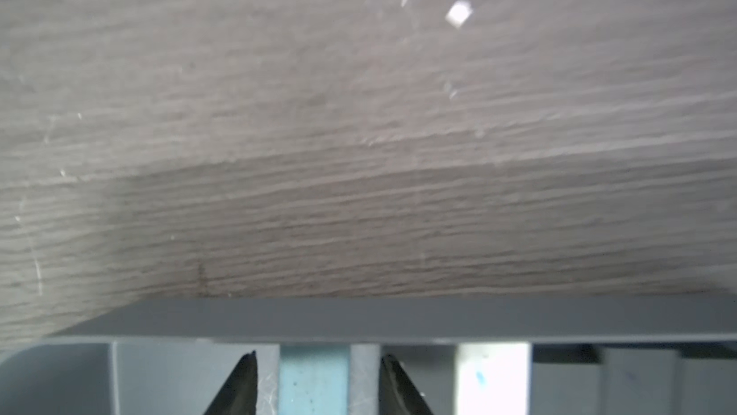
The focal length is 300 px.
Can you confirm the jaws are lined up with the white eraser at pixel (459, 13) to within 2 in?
No
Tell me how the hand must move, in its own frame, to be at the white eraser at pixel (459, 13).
Right: 1.8 in, up: 3.7 in, forward: 2.3 in
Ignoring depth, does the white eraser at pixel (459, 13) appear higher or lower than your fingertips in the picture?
Higher
